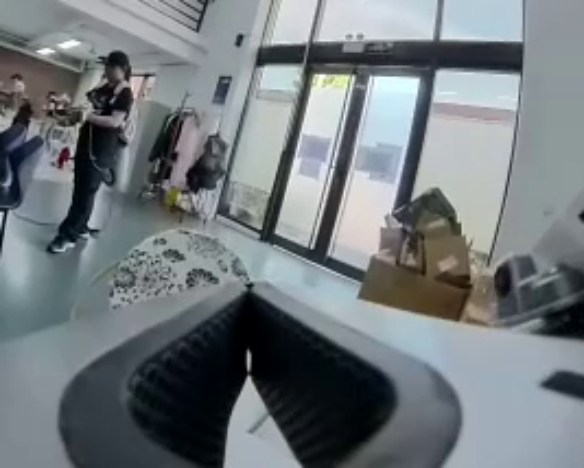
Length of the straight line joining the spot at pixel (25, 53) and the spot at pixel (388, 259), in feet?
27.8 feet
Length of the straight line joining the spot at pixel (390, 99) and the spot at pixel (475, 125), in feet?
3.2 feet
Length of the straight line joining the spot at pixel (381, 224) and the spot at pixel (3, 55), in feet?
27.6 feet
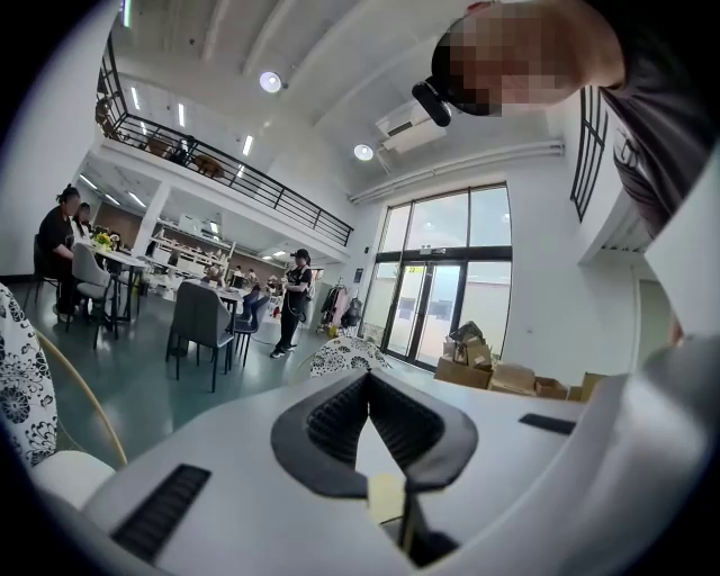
Length of the straight line joining the spot at pixel (258, 145) and the spot at pixel (433, 345), in feet?
23.6 feet
Length of the straight line joining the spot at pixel (464, 168) and the spot at pixel (239, 198), in feet?
17.4 feet
Length of the straight line joining the spot at pixel (350, 203) and the spot at pixel (423, 369), in feet?
18.5 feet
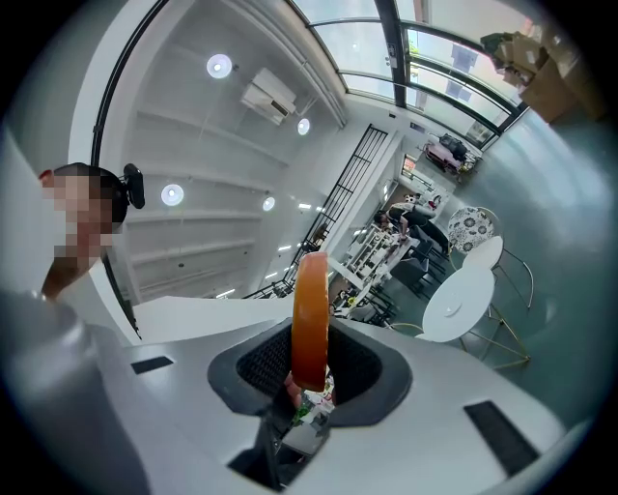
Length of the straight line joining the spot at pixel (239, 162) and the spot at pixel (187, 280), in feet?
17.4 feet
Length of the straight line joining the spot at pixel (214, 140) and the spot at pixel (439, 203), in feet?
29.3 feet
Length of the straight line joining the spot at pixel (223, 121) and the spot at pixel (212, 231), in feet?
12.6 feet
